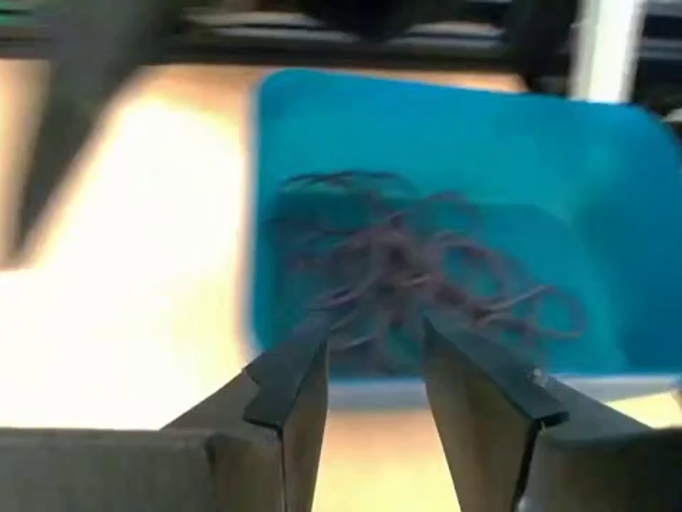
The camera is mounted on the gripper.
Q: In this picture, how far from the camera is the surface at (578, 151)? Use cm. No need to be exact.
A: Maybe 23 cm.
Q: Less than 10 cm from the camera: is that where the surface at (68, 379) is? True or false?
A: False
Q: Find the distance between the surface at (137, 299) and the camera. Use cm. No need to be exact.
A: 19 cm from the camera.
Q: I want the one farther from the camera, the surface at (601, 317) or the surface at (309, 350).
A: The surface at (601, 317), by depth.
